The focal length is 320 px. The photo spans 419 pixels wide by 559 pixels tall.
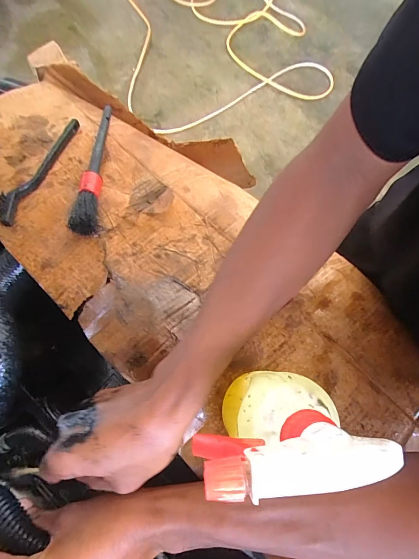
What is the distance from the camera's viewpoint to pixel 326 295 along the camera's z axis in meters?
0.370

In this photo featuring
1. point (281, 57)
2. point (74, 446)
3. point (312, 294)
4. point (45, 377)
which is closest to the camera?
point (74, 446)

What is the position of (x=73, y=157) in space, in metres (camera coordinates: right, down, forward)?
(-0.174, -0.150, 0.452)

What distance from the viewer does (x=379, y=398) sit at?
0.313 m

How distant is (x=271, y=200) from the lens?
304mm

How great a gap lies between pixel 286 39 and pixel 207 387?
2.321 m

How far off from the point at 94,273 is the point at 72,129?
0.211m

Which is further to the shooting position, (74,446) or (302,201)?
(302,201)

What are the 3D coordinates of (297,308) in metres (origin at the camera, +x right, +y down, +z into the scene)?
(0.101, 0.036, 0.359)

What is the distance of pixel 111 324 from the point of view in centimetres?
32.9

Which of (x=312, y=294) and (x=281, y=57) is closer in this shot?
(x=312, y=294)

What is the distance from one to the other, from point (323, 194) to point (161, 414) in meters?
0.233

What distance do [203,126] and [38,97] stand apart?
4.852ft

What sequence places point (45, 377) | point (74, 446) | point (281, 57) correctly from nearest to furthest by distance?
1. point (74, 446)
2. point (45, 377)
3. point (281, 57)

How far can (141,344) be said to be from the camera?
0.322m

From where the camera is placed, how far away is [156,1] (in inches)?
83.51

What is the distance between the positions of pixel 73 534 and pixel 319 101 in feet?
7.027

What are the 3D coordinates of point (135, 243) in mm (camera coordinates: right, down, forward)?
(-86, -36, 393)

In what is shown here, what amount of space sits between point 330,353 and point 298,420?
0.611 ft

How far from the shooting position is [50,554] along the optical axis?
0.215m

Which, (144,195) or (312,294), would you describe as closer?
(312,294)

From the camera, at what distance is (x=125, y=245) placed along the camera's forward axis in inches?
15.39

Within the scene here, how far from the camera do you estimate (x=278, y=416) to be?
7.19 inches
